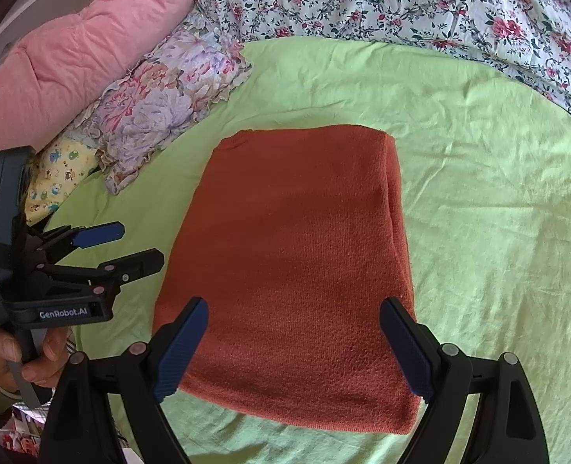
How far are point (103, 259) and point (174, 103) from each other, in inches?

13.1 in.

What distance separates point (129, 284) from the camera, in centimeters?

27.2 cm.

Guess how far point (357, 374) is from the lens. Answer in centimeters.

13.1 cm.

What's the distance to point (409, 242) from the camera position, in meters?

0.197 m.

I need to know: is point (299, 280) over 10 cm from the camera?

Yes.

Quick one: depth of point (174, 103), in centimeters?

41.5 cm.

